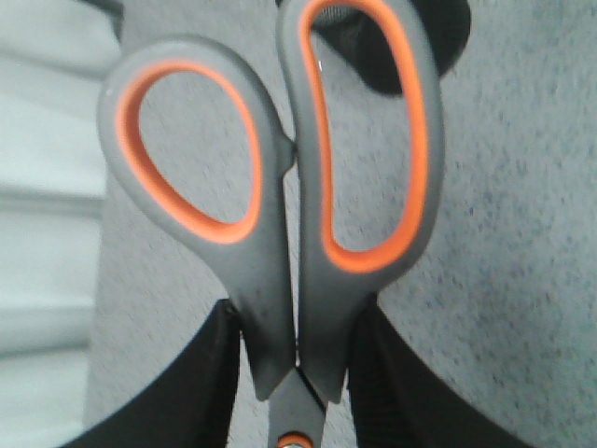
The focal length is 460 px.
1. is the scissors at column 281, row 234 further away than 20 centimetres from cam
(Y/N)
N
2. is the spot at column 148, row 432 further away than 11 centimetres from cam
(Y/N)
N
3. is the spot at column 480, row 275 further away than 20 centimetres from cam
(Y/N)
Y
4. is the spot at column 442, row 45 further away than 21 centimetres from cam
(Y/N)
Y
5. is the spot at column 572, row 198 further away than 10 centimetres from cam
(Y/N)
Y
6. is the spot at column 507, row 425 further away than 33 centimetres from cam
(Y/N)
N
